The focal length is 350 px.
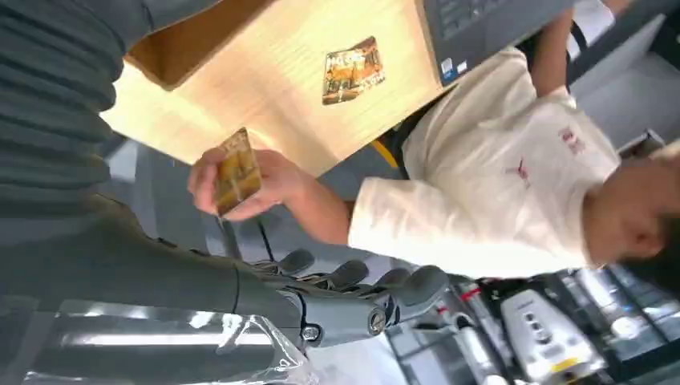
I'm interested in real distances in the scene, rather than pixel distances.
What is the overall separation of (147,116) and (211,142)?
3.21 inches

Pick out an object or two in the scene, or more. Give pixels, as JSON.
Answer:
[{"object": "card", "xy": [353, 70]}]

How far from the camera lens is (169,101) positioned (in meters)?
0.36

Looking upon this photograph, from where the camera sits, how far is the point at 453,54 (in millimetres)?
453

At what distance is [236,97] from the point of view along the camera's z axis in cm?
39.0

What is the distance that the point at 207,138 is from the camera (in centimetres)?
42.1

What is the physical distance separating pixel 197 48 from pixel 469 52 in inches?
14.93

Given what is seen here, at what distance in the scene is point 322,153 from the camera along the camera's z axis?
0.55 metres

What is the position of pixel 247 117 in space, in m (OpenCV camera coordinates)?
(-0.113, -0.094, 0.420)

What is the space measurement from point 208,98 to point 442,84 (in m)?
0.32

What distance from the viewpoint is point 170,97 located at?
0.36m

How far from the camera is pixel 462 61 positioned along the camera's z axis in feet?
1.55

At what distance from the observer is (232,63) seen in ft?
1.15

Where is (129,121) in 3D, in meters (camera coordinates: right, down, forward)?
(-0.220, -0.076, 0.359)
